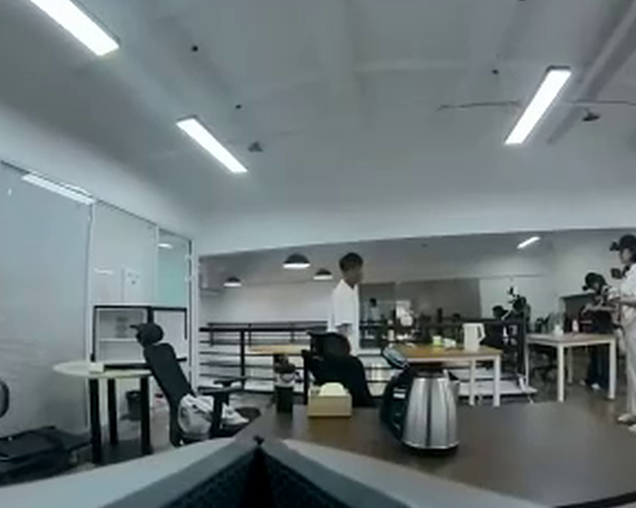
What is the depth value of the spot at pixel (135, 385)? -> 3.15 m
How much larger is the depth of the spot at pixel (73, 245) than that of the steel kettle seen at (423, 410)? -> 1.87 m
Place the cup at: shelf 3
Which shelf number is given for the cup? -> The cup should go on shelf 3.
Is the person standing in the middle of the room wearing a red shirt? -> No, the shirt is white.
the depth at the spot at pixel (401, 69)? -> 3.49 m
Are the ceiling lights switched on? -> Yes, they're on.
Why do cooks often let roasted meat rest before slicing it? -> Resting helps the meat keep more of its juices when it is cut.
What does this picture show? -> It shows an office-like room with a metal kettle and a tissue box on a dark table, office chairs, other tables and a few people in the background.
